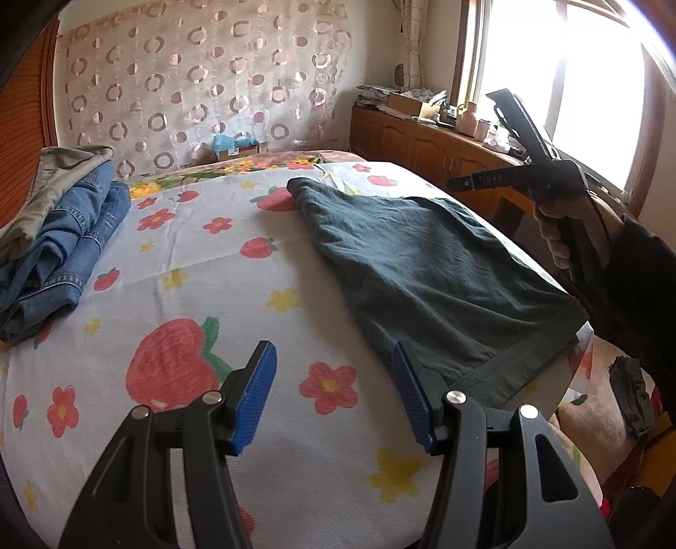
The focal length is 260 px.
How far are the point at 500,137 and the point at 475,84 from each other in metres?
0.71

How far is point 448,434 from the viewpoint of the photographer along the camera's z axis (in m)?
0.06

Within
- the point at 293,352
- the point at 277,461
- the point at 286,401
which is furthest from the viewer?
the point at 293,352

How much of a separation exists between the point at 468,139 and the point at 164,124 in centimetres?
205.0

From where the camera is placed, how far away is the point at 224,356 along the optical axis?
15.2cm

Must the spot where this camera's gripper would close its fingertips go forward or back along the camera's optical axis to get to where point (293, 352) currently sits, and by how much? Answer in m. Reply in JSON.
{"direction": "forward", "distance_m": 0.030}

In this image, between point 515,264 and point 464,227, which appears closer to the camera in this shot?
point 515,264

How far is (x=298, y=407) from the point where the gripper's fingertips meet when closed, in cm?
4.2

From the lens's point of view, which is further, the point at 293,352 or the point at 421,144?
the point at 421,144

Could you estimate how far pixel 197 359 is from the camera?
0.482 ft

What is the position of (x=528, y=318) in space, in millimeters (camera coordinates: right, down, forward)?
(175, 35, 186)

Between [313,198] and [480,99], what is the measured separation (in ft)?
6.55

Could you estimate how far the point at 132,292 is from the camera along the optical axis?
0.592ft

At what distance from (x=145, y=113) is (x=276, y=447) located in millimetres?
2134

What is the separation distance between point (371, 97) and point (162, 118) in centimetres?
163.5

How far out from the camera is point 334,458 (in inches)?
4.42

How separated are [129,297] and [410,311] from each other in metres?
0.23

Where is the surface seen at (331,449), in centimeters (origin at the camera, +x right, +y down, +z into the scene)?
(-0.2, 8.9, 11.6)

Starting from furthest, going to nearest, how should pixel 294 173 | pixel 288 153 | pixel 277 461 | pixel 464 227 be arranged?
1. pixel 288 153
2. pixel 294 173
3. pixel 464 227
4. pixel 277 461

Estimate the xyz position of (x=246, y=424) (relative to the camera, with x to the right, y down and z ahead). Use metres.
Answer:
(-0.029, 0.047, 0.072)

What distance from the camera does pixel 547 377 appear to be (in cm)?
14.7

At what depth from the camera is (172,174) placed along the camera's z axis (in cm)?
109.6

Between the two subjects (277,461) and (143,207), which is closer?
(277,461)

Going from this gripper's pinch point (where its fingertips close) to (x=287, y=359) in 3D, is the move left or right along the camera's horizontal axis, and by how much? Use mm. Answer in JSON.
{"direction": "left", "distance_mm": 30}

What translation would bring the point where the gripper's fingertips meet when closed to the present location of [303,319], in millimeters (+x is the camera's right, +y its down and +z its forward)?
(-23, -7, 51)

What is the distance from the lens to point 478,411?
6.4cm

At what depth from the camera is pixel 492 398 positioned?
13.3cm
